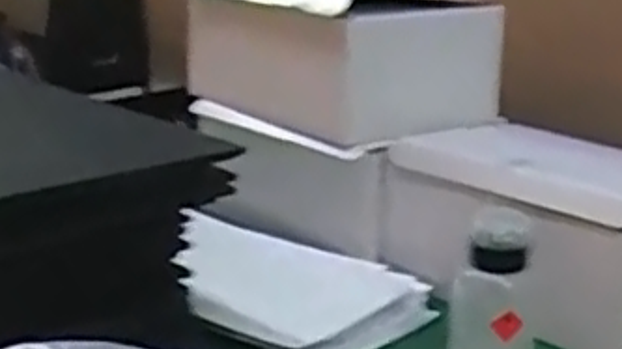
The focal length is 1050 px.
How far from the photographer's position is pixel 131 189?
2.268ft

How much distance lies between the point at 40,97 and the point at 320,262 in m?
0.299

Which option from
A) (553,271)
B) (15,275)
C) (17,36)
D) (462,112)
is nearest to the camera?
(15,275)

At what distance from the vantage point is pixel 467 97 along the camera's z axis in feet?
3.190

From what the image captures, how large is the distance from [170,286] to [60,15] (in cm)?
61.9

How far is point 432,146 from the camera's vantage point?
85.4 cm

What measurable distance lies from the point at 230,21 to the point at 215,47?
0.036 metres

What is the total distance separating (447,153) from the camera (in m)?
0.846

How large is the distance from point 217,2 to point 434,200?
0.289m

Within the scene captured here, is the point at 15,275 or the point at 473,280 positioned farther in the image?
the point at 473,280

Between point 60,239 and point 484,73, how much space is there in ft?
1.491

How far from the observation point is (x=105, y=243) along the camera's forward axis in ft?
2.273

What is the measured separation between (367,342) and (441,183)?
14.7 cm

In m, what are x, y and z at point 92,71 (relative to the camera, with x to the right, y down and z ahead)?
(-0.274, -0.129, 1.343)

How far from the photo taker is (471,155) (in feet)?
2.750

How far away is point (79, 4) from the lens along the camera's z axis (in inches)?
50.62

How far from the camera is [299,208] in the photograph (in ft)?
3.022

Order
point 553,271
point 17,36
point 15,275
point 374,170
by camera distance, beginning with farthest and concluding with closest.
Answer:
point 17,36 > point 374,170 > point 553,271 > point 15,275

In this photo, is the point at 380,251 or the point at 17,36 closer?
the point at 380,251

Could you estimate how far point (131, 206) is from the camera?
695mm

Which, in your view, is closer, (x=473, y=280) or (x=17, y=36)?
(x=473, y=280)

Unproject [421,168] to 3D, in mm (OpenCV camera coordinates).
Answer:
(90, -5, 853)

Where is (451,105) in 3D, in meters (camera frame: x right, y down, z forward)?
(0.130, -0.064, 0.968)
